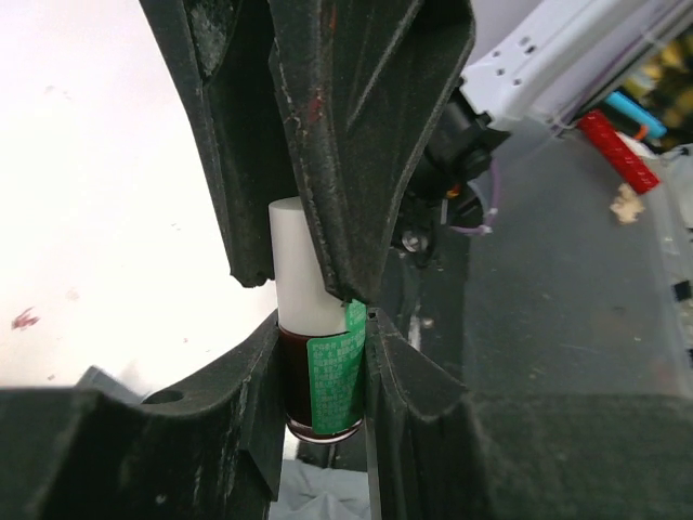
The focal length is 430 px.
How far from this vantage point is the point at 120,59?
46.1cm

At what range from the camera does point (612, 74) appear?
64.5 centimetres

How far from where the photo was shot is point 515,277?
0.546 metres

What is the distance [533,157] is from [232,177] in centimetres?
68.7

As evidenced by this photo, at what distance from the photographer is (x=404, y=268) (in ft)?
1.588

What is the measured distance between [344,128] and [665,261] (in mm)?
802

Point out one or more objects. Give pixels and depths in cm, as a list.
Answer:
- small dark bottle [334, 381]: 11.7 cm

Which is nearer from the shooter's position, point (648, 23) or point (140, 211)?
point (140, 211)

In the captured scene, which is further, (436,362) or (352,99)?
(436,362)

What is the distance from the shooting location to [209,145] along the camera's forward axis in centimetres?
9.4

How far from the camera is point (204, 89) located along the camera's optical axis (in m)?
0.088

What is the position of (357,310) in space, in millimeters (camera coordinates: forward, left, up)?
(116, -2, -12)

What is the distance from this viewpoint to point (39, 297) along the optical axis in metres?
0.332

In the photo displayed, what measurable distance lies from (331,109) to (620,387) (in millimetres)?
596

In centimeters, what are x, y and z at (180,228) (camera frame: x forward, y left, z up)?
(40.3, 16.1, 3.5)

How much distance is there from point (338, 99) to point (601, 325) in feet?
1.971

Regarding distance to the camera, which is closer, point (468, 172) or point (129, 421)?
point (129, 421)

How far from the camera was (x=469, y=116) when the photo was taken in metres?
0.416
